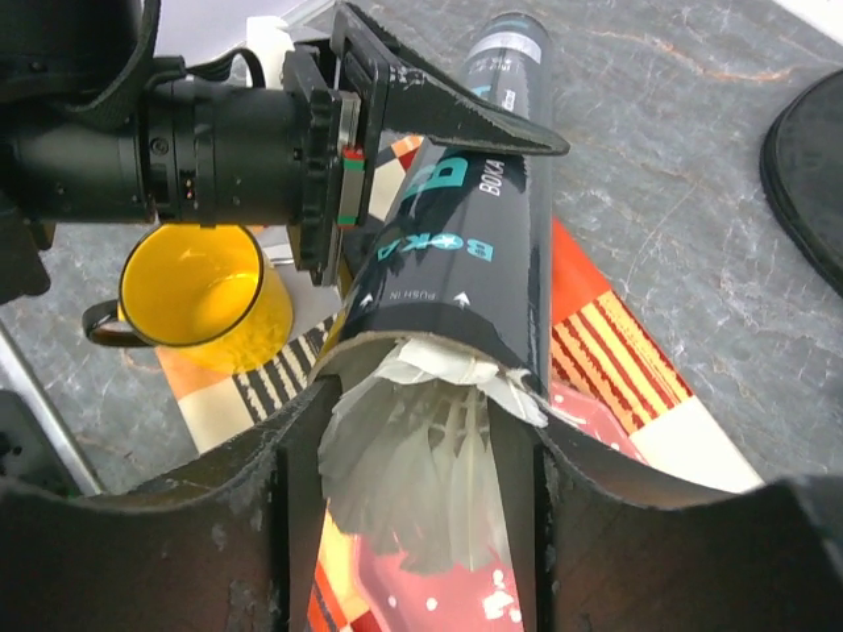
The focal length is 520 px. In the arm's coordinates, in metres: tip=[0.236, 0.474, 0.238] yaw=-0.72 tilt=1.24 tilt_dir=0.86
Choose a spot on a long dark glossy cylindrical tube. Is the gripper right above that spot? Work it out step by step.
Long dark glossy cylindrical tube: at (457, 269)
Where the gripper would land: (412, 388)
Error right in the image ≈ 0.013 m
Error up in the image ≈ 0.032 m
Image right, in the arm's axes = (cos(yaw), sin(yaw)) = (cos(-0.72), sin(-0.72)) = (0.752, -0.659)
Image up, in the arm's axes = (-sin(yaw), cos(yaw)) = (0.659, 0.752)
Move = error right × image right + error up × image up = 0.013 × (0.752, -0.659) + 0.032 × (0.659, 0.752) = (0.031, 0.015) m
Target = tip + move = (0.236, 0.474) + (0.031, 0.015) = (0.267, 0.489) m
Length of the move = √(0.031² + 0.015²) = 0.034 m
Lined up (within 0.02 m)? 0.034 ≥ 0.02, so no
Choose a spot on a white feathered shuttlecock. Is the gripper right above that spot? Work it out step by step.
White feathered shuttlecock: at (408, 473)
Where the gripper would land: (412, 388)
Error right in the image ≈ -0.002 m
Error up in the image ≈ -0.022 m
Image right, in the arm's axes = (cos(yaw), sin(yaw)) = (cos(-0.72), sin(-0.72)) = (0.752, -0.659)
Image up, in the arm's axes = (-sin(yaw), cos(yaw)) = (0.659, 0.752)
Move = error right × image right + error up × image up = -0.002 × (0.752, -0.659) + (-0.022) × (0.659, 0.752) = (-0.016, -0.015) m
Target = tip + move = (0.236, 0.474) + (-0.016, -0.015) = (0.220, 0.459) m
Length of the move = √((-0.016)² + (-0.015)²) = 0.022 m
Lined up (within 0.02 m)? 0.022 ≥ 0.02, so no
